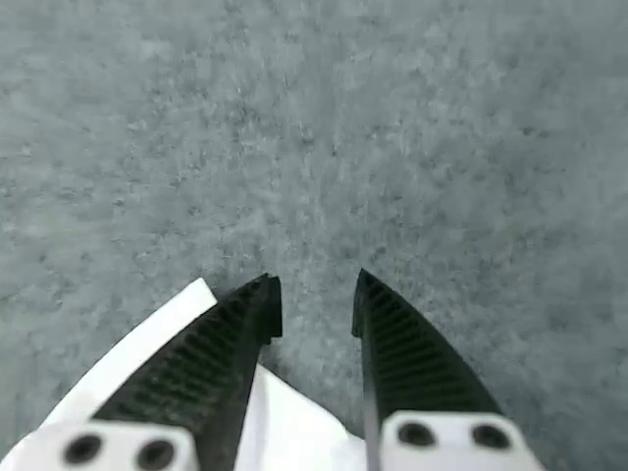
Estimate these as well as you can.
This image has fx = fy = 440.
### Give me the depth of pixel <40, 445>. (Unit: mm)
72

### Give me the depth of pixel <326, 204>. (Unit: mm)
196

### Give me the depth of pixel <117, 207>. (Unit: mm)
195

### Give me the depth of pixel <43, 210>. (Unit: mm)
195

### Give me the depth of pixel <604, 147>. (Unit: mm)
202

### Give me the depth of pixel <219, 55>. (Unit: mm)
207

